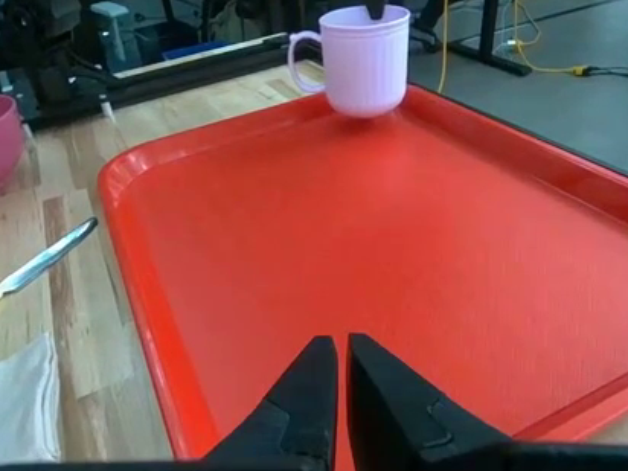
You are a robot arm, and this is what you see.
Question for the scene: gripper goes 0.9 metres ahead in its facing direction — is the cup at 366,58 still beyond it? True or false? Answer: False.
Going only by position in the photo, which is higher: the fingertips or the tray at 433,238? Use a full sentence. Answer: In the photo, the tray at 433,238 appears higher than the fingertips.
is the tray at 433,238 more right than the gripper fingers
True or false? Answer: True.
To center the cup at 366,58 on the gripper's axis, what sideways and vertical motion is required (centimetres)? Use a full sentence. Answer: To line the gripper up with the cup at 366,58 in its own frame, it should move 6.1 centimetres right and 7.8 centimetres up.
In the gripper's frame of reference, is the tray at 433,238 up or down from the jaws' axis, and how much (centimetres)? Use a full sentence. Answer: The gripper's vertical error to the tray at 433,238, expressed in its own frame, is 5.1 centimetres down.
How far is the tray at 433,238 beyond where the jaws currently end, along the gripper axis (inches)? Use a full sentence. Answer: For the fingertips to be even with the tray at 433,238, the arm must advance 10.0 inches.
